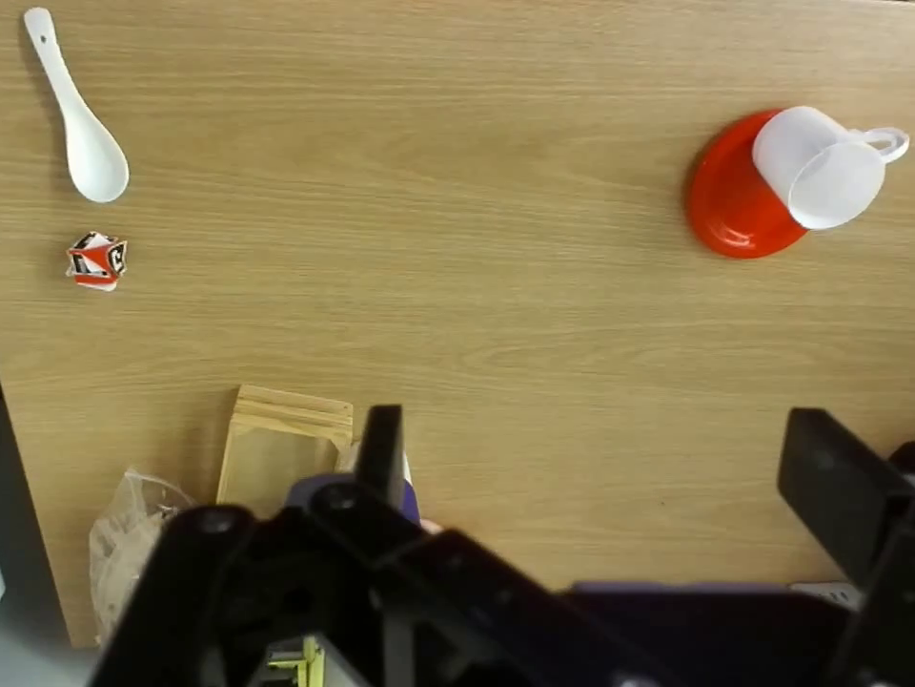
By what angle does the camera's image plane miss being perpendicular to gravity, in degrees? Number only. 30
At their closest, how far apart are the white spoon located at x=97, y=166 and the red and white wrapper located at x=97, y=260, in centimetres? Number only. 3.0
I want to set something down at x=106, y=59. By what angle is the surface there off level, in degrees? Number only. 0
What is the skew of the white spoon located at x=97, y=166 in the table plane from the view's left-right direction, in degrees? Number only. 86
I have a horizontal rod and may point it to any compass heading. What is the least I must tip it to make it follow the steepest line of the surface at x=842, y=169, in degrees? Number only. 16
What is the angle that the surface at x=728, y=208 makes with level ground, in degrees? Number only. 1
